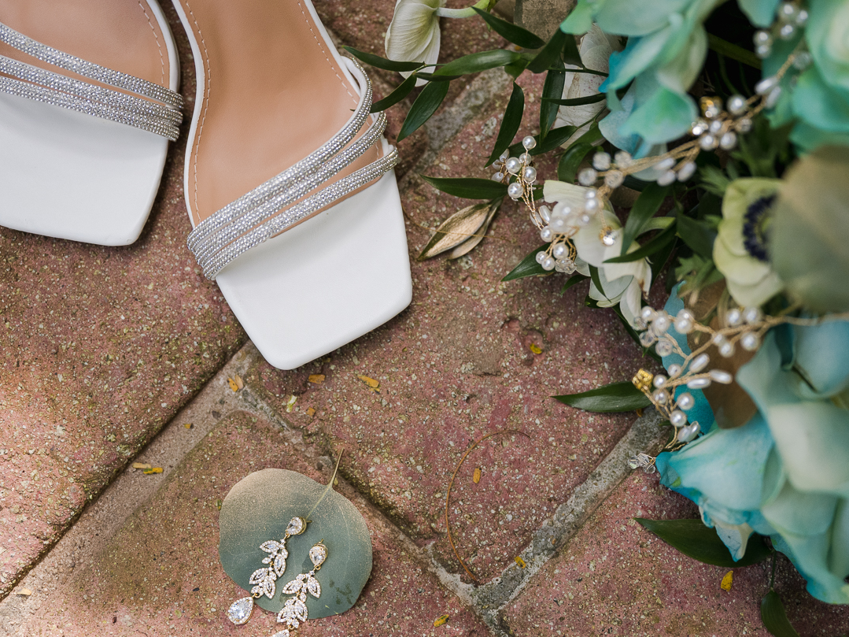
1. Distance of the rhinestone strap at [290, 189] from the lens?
14.0in or so.
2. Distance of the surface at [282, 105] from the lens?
14.7in or so.
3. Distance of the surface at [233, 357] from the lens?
14.7in or so.
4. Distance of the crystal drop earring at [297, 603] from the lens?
13.8in or so.
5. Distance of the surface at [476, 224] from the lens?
14.1in or so.
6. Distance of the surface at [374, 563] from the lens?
14.0in or so.
